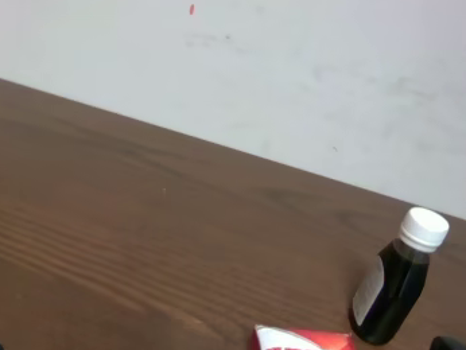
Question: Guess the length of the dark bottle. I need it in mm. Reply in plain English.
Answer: Tip to tip, the dark bottle measures about 115 millimeters.

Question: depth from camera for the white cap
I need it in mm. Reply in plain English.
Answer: The distance from the camera to the white cap is 308 millimeters.

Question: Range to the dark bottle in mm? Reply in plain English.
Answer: The depth of the dark bottle is 332 millimeters.

